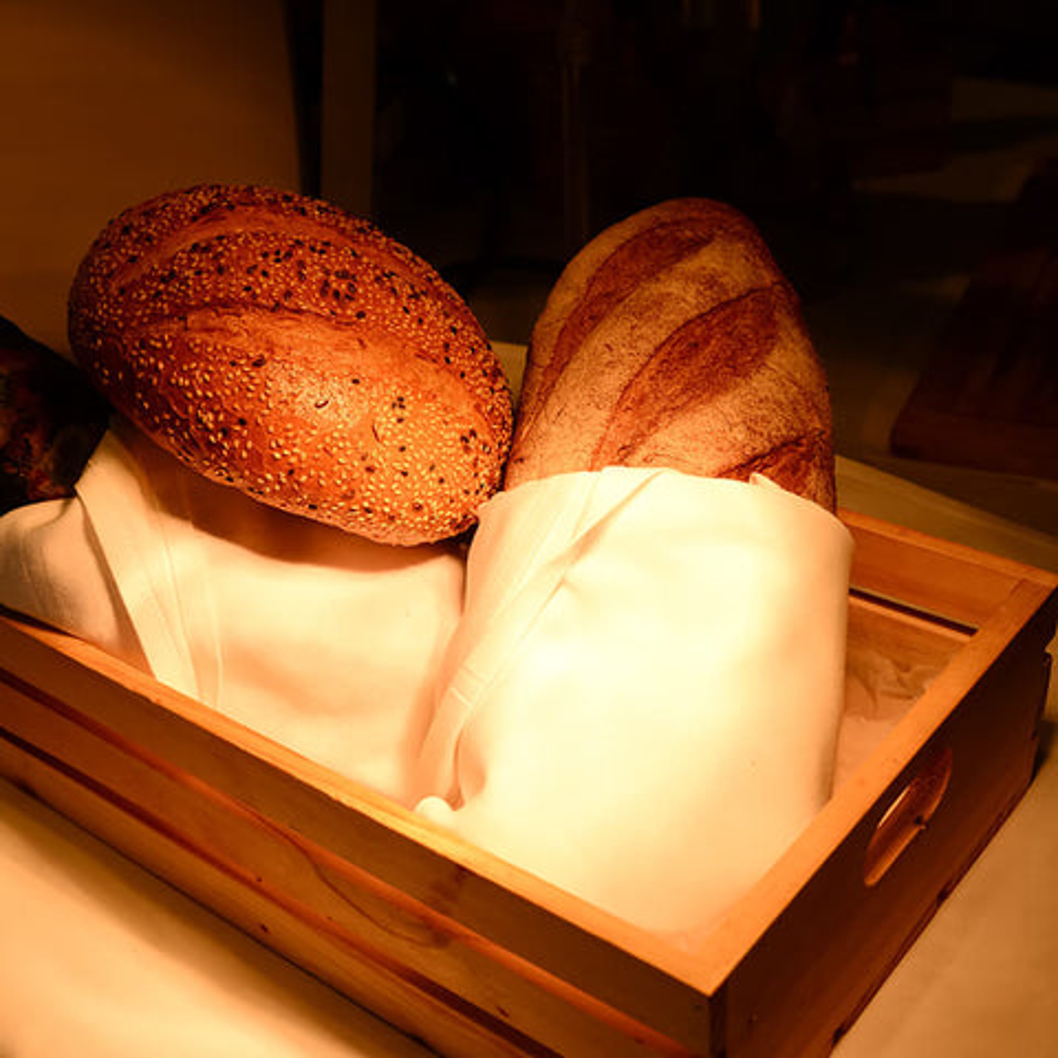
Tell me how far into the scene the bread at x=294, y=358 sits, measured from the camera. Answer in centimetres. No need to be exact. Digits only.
94
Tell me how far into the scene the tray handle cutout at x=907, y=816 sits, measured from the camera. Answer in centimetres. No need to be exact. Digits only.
87
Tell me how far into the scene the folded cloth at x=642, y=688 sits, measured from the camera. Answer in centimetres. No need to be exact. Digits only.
84
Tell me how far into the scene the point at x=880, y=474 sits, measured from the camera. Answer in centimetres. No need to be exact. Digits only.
127
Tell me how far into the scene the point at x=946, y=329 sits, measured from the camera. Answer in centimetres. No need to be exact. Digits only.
119
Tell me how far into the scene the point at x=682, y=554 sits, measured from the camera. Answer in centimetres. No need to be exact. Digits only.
87
